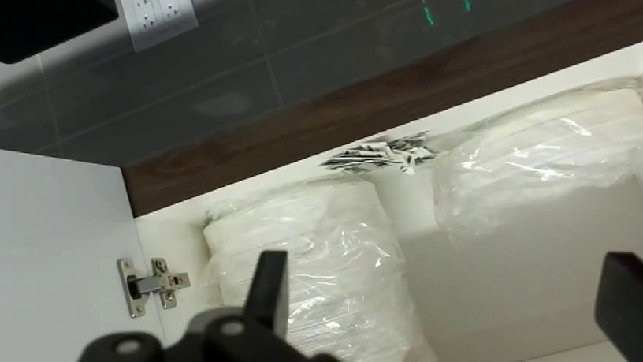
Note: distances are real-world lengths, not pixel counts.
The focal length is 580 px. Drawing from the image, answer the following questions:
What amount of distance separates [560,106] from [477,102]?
11.5cm

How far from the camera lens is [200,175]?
1.949ft

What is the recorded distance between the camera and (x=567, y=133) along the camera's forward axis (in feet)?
1.944

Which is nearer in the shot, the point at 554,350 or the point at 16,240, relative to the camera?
the point at 16,240

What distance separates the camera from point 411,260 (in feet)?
2.407

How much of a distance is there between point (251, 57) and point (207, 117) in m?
0.119

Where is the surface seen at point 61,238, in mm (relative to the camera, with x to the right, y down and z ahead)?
(-217, 49, 486)

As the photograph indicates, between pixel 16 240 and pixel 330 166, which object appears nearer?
pixel 16 240

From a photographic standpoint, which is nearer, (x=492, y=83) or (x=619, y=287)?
(x=619, y=287)

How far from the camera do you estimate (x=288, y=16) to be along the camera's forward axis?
3.044ft

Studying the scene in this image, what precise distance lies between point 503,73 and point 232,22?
0.550 meters

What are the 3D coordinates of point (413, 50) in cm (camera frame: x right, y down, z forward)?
(13.7, -19.3, 87.2)

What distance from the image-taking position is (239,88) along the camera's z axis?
938 millimetres

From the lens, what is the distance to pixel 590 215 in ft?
2.252

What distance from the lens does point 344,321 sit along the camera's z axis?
2.060ft

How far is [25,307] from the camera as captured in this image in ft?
1.395

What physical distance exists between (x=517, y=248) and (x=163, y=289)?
16.54 inches

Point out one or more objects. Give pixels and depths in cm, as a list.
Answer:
- metal hinge (149,285): 57.0 cm
